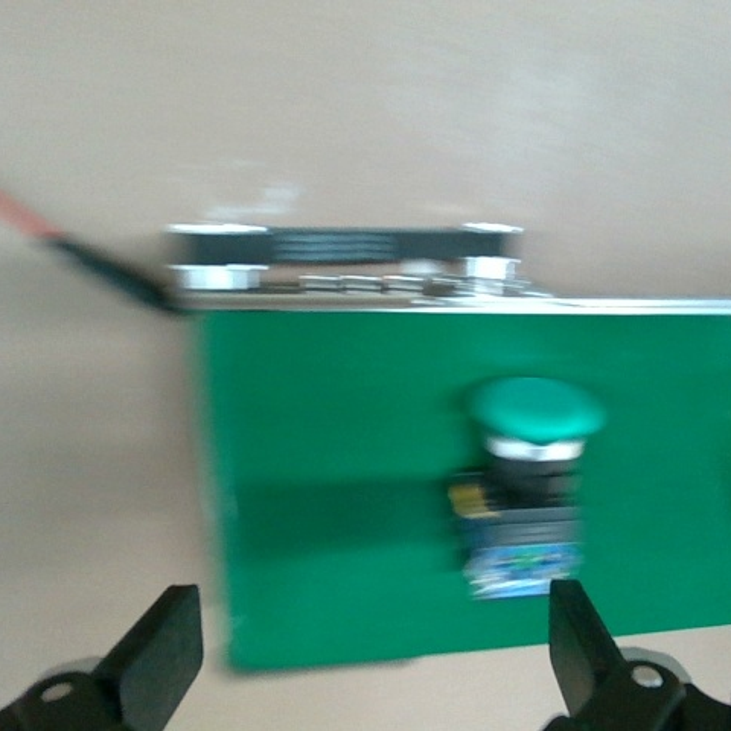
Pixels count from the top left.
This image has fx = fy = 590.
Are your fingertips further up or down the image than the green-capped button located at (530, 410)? down
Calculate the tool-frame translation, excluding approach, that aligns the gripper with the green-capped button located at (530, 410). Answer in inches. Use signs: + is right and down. (2.0, -1.7)
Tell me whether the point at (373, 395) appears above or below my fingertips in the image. above
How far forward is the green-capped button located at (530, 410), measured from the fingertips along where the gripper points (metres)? 0.053
